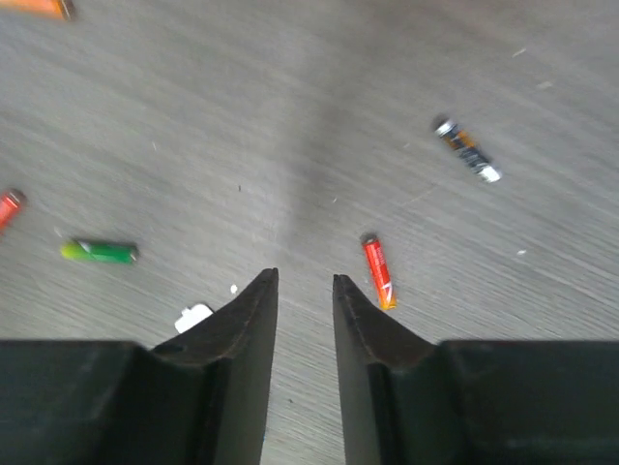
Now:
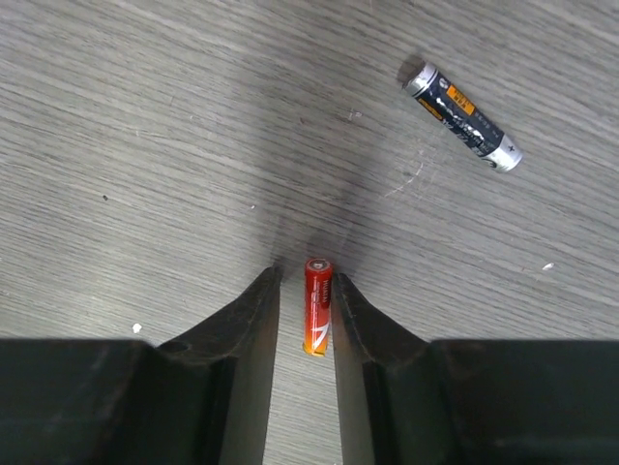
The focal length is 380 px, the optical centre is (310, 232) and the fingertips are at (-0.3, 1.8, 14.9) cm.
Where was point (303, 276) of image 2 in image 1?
[362, 250]
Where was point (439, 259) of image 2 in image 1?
[451, 243]
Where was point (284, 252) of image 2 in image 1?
[350, 232]
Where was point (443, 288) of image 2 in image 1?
[454, 265]
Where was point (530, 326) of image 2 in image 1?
[512, 299]
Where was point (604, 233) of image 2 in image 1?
[555, 231]
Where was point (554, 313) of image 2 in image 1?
[528, 289]
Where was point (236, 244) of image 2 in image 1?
[318, 226]
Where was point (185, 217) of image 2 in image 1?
[289, 204]
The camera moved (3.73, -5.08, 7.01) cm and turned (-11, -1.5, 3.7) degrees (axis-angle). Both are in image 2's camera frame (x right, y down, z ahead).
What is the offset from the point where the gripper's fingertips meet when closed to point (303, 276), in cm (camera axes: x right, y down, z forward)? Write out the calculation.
In image 1: (362, 250)
Lens distortion: small
Corrected for the turn = (362, 250) rotated by (11, 1.5, -3.7) degrees = (371, 173)
Disparity in y = 173 − 276 = -103 px
Pixels from centre = 173 − 232 = -59 px
Depth = (focal length × move down − pixels from centre × move ahead) ÷ disparity = (380 × (-5.08) − (-59) × 7.01) ÷ (-103) = (-1930.4 − (-413.59)) ÷ (-103) = -1516.81 ÷ (-103) = 14.7 cm
Right of the camera = (x − centre x) × depth ÷ focal length = (303 − 310) × 14.7 ÷ 380 = -0.3 cm
Down from the camera = (y − centre y) × depth ÷ focal length = (276 − 232) × 14.7 ÷ 380 = 1.7 cm
From the fingertips = (right, down, depth) − fingertips = (-0.3, 1.7, 14.7) − (-0.3, 1.8, 14.9) = (0.0, -0.1, -0.2) cm
Between the fingers? yes
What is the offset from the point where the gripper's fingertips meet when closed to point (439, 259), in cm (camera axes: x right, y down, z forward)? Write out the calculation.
In image 1: (451, 243)
Lens distortion: small
Corrected for the turn = (451, 243) rotated by (11, 1.5, -3.7) degrees = (463, 159)
Disparity in y = 159 − 259 = -100 px
Pixels from centre = 159 − 232 = -73 px
Depth = (focal length × move down − pixels from centre × move ahead) ÷ disparity = (380 × (-5.08) − (-73) × 7.01) ÷ (-100) = (-1930.4 − (-511.73)) ÷ (-100) = -1418.67 ÷ (-100) = 14.2 cm
Right of the camera = (x − centre x) × depth ÷ focal length = (439 − 310) × 14.2 ÷ 380 = 4.8 cm
Down from the camera = (y − centre y) × depth ÷ focal length = (259 − 232) × 14.2 ÷ 380 = 1.0 cm
From the fingertips = (right, down, depth) − fingertips = (4.8, 1.0, 14.2) − (-0.3, 1.8, 14.9) = (5.1, -0.8, -0.7) cm
Between the fingers? no
